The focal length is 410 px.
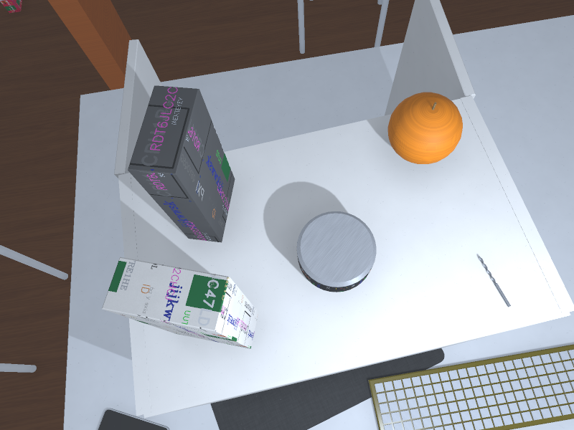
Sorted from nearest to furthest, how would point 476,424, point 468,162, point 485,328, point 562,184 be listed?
point 485,328, point 468,162, point 476,424, point 562,184

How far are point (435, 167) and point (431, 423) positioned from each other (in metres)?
0.561

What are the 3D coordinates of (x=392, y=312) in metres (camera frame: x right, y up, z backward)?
(0.113, -0.105, -0.445)

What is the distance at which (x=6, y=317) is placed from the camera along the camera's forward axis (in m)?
1.743

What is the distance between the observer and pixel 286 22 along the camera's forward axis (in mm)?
2261

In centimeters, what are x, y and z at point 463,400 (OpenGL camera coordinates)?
(34.9, -36.7, -81.8)

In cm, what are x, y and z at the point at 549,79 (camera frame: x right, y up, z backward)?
(70.2, 36.1, -110.3)

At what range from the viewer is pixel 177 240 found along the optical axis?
49.1 cm

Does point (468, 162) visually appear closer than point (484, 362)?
Yes

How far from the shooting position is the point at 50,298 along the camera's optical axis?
176.2 centimetres

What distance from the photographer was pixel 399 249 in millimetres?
470

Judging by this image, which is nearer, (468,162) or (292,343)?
(292,343)

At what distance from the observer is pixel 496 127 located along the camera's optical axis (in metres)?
1.059

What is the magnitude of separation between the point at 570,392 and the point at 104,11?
181.8 centimetres

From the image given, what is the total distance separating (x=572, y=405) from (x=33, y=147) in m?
2.321

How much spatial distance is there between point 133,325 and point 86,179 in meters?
0.745

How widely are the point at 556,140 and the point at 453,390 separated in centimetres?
67.0

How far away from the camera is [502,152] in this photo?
103.2 cm

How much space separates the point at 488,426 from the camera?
79.6cm

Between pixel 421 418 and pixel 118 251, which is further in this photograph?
pixel 118 251

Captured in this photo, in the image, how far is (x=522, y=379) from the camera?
0.824 metres

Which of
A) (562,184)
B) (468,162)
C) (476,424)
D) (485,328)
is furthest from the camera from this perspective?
(562,184)

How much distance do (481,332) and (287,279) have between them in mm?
211
